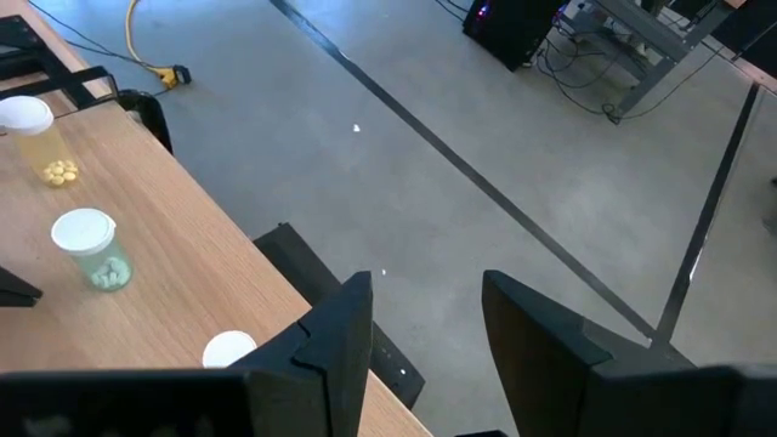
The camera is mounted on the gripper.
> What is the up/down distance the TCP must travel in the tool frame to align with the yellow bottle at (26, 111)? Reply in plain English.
You need 3.4 cm up.
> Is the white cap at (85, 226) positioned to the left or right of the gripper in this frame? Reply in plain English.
For the white cap at (85, 226), it's left.
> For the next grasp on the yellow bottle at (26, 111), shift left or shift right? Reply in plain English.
It's left for the yellow bottle at (26, 111).
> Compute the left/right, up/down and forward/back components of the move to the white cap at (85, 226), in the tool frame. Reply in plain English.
The gripper should go 17.8 cm left, 2.2 cm down and 9.8 cm forward.
